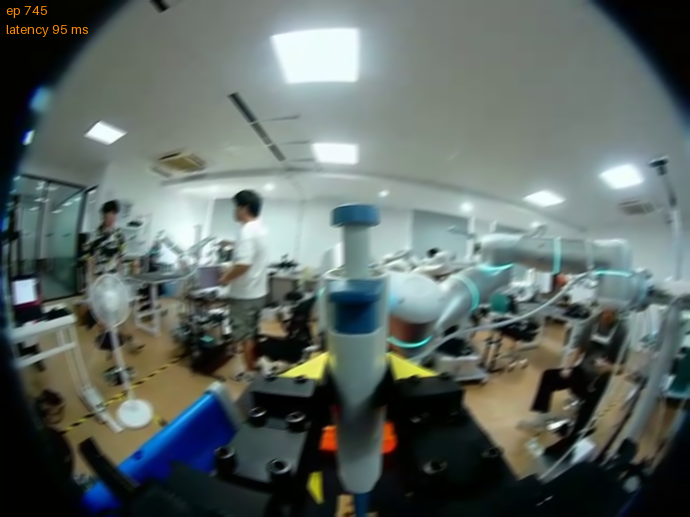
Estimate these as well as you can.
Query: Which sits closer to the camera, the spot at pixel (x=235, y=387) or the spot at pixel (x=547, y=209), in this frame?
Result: The spot at pixel (x=235, y=387).
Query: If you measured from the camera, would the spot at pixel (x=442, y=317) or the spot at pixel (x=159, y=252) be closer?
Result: The spot at pixel (x=442, y=317).
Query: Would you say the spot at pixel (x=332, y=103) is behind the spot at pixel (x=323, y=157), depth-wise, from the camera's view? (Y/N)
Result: N.
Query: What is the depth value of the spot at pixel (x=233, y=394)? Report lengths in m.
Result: 1.48 m.
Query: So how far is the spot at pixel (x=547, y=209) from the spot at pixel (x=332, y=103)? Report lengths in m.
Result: 4.81 m.
